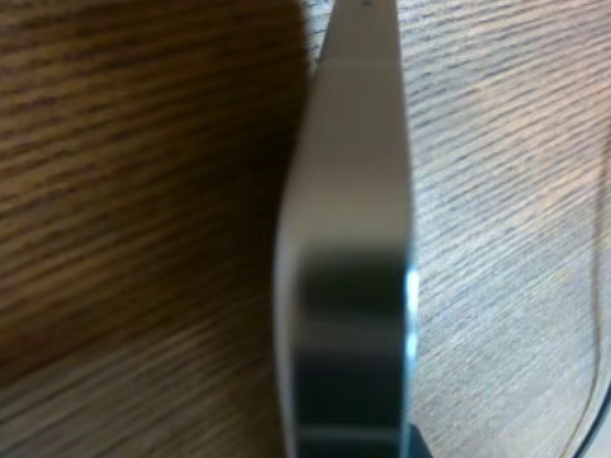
I'm trying to tell which is farther from the camera, pixel <254, 79> or pixel <492, 436>.
1) pixel <492, 436> 2) pixel <254, 79>
1) pixel <492, 436>
In the actual world, pixel <492, 436> is how far from pixel <103, 328>?
1) 0.163 metres 2) 0.332 metres
1) 0.163 metres
how far apart pixel <369, 252> and pixel <254, 79>
1) 0.024 metres 2) 0.051 metres 3) 0.108 metres
2) 0.051 metres
Estimate how far pixel <185, 92> lies from pixel <610, 445> in the physical scene.
1) 0.339 metres 2) 0.100 metres 3) 0.054 metres 4) 0.184 metres
1) 0.339 metres
Looking at this photo, what's the depth of pixel <185, 92>?
1) 0.028 metres 2) 0.087 metres 3) 0.153 metres 4) 0.050 metres
2) 0.087 metres
